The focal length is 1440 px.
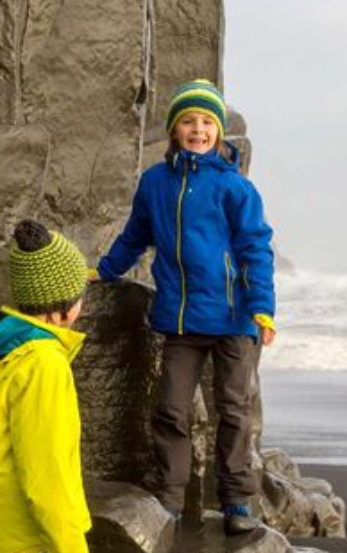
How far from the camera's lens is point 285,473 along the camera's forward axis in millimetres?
9418

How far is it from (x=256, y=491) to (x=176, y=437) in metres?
0.34

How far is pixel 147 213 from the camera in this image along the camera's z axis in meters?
4.94

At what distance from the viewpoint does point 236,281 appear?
15.6ft

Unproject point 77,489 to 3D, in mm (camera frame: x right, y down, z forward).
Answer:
(-229, 509, 3445)

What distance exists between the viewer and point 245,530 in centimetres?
452

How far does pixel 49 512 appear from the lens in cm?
337

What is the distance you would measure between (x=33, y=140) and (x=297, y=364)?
60.8 feet

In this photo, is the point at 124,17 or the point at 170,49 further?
the point at 170,49

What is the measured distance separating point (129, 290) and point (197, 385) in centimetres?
43

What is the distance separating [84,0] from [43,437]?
2.50 metres

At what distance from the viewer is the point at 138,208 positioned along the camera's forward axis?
496cm

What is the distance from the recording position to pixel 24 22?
5.21 m

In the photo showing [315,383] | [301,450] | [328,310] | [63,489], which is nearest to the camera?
[63,489]

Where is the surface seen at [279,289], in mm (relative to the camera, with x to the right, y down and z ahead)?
(2864, 337, 38688)

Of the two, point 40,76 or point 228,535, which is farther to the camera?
point 40,76

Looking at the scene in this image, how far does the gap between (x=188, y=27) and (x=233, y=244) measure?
329 centimetres

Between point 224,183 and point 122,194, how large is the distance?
1019 millimetres

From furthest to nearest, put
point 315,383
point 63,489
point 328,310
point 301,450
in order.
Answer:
point 328,310
point 315,383
point 301,450
point 63,489

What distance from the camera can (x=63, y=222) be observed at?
5.46 metres

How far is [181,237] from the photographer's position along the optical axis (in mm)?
4781

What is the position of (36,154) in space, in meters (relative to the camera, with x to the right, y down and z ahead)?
(-0.46, -0.41, 4.82)

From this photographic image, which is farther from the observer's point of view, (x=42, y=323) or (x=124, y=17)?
(x=124, y=17)
